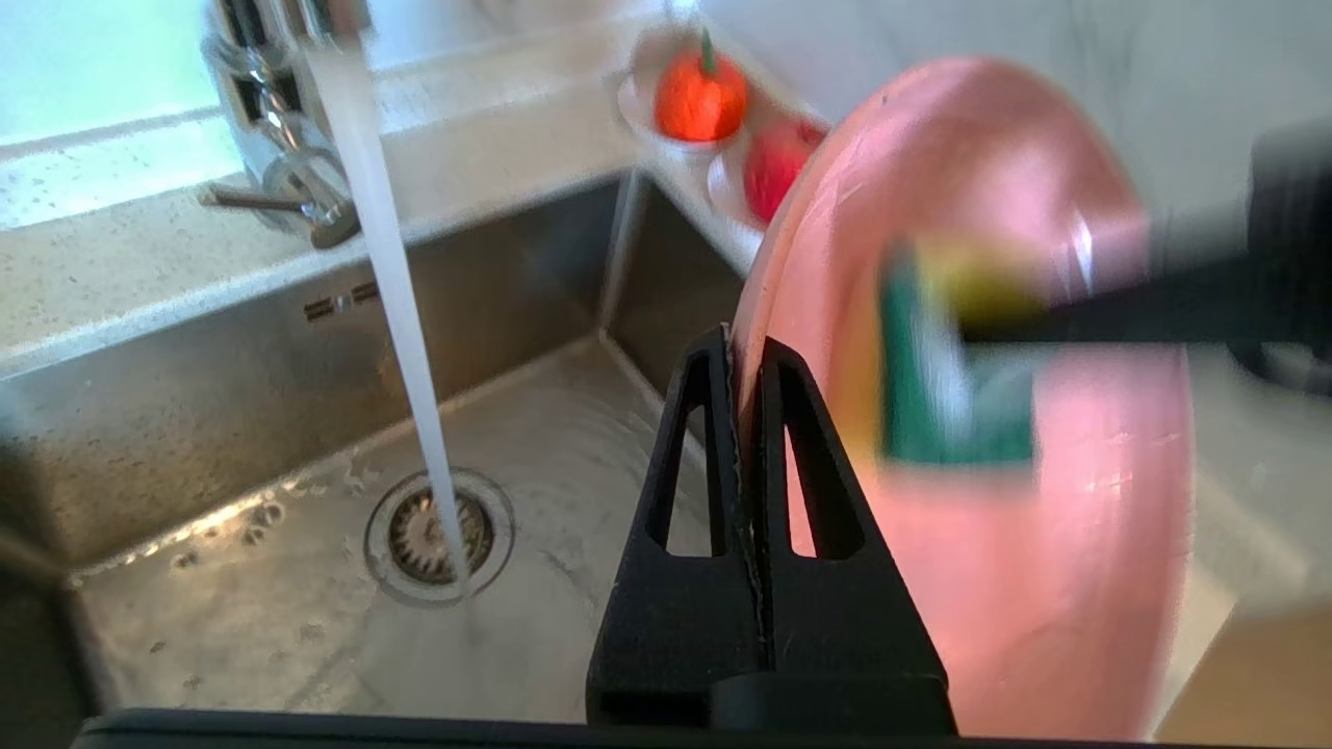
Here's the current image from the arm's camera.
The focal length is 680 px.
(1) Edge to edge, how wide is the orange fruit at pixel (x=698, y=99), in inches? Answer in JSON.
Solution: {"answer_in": 3.0}
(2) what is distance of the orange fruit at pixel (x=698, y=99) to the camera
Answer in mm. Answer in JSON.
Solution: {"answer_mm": 544}
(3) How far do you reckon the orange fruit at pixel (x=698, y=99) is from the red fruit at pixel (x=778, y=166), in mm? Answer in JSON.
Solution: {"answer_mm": 97}
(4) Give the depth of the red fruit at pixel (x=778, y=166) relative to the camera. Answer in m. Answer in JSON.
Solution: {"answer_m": 0.503}
